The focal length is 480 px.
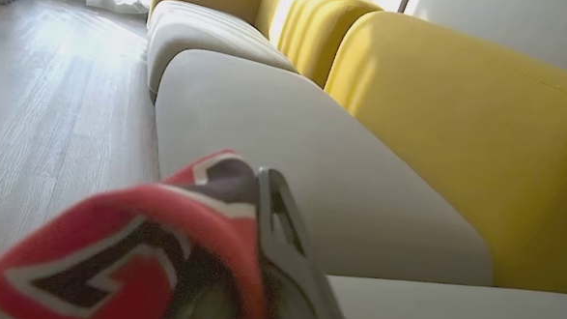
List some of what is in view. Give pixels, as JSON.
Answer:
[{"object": "lettered fabric", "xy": [48, 302]}]

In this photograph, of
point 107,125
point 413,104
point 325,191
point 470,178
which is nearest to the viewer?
point 325,191

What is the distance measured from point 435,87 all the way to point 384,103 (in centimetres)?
19.3

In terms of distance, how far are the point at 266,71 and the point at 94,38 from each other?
1666mm

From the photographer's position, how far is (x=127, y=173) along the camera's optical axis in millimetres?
1459

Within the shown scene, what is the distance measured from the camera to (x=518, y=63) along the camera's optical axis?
108.7 centimetres

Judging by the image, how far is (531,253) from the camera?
910 millimetres

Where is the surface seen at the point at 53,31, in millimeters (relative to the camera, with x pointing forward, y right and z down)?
(2654, -1339, -739)

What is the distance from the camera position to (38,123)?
1570 mm

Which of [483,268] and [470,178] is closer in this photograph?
[483,268]

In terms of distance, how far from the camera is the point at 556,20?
1311 mm

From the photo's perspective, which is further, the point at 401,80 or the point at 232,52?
the point at 232,52

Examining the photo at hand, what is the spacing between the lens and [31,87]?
6.002ft

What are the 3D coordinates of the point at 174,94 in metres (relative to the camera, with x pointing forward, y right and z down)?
(1.412, -0.328, -0.194)

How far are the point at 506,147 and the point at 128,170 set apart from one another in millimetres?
1041

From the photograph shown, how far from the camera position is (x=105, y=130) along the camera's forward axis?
1.69m

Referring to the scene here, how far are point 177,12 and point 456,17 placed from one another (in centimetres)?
130.7

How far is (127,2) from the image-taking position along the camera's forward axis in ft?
12.07
